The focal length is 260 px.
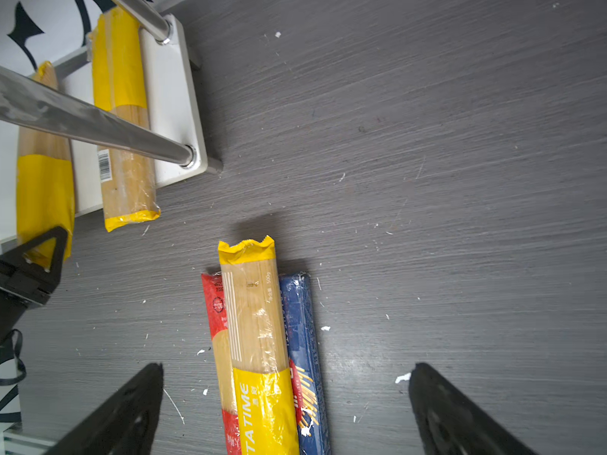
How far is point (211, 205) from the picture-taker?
404 millimetres

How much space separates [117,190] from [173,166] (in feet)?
0.252

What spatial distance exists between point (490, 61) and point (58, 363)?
886mm

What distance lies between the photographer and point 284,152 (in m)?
0.367

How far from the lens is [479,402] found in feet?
0.993

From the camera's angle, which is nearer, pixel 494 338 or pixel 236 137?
pixel 494 338

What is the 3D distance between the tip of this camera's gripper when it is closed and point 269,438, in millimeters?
292

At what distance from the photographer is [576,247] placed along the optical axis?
27.6cm

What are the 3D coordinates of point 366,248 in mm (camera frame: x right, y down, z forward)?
(82, 26, 337)

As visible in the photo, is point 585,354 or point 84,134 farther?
point 585,354

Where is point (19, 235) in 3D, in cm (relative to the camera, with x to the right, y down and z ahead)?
(-37.9, 1.0, 32.5)

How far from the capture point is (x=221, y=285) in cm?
37.0

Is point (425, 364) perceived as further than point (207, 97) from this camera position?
No

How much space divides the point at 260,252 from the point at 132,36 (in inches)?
12.73

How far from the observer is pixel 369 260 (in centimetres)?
33.6

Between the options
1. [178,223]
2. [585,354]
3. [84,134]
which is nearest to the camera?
[84,134]

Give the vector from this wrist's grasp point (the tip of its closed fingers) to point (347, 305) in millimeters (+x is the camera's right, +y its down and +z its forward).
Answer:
(61, 47, 250)

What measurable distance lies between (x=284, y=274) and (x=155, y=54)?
0.339 m

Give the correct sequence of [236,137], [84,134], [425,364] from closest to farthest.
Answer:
1. [425,364]
2. [84,134]
3. [236,137]

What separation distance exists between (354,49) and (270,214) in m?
0.235

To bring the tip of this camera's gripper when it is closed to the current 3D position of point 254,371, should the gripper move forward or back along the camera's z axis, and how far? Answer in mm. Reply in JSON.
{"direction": "forward", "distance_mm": 225}

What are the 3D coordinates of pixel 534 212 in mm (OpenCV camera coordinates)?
(250, -15, 286)

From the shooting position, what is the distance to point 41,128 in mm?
181

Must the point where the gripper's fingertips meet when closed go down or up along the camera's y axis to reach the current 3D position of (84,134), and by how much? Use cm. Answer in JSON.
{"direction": "up", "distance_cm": 12.5}

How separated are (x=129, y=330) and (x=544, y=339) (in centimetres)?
61.1

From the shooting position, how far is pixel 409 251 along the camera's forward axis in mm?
322

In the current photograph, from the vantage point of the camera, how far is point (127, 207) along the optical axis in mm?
324
